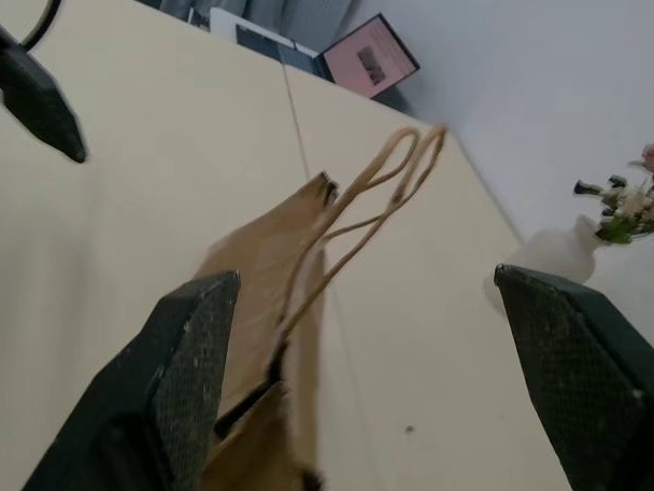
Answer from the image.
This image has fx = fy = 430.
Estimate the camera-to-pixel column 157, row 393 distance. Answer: ~0.060 metres
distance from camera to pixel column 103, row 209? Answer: ~0.343 metres
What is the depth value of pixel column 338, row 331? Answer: ~0.388 metres
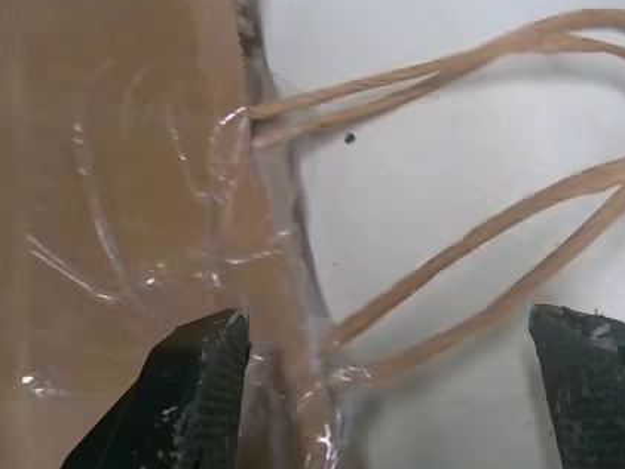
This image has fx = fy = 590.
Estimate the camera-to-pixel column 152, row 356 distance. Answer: ~0.079 metres
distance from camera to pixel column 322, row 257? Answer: ~0.131 metres
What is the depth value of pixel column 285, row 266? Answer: ~0.115 metres
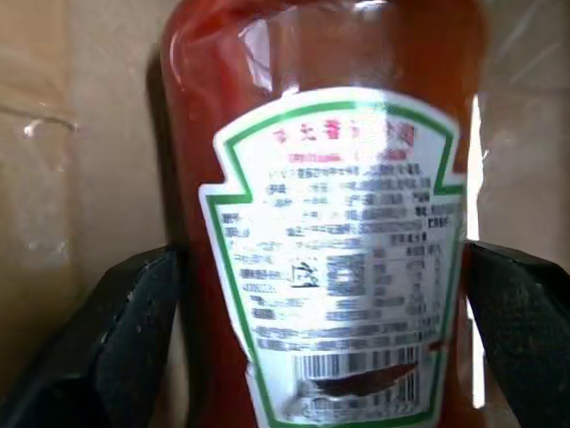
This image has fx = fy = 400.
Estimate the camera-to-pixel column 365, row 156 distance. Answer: ~0.073 metres
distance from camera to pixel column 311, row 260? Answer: ~0.075 metres
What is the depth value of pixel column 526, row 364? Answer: ~0.073 metres
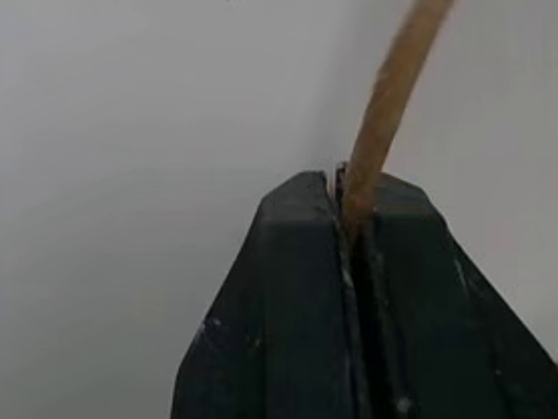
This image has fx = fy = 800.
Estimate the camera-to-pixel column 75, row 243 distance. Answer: ~0.102 metres
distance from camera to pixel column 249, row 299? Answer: ~0.072 metres
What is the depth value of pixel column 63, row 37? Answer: ~0.106 metres
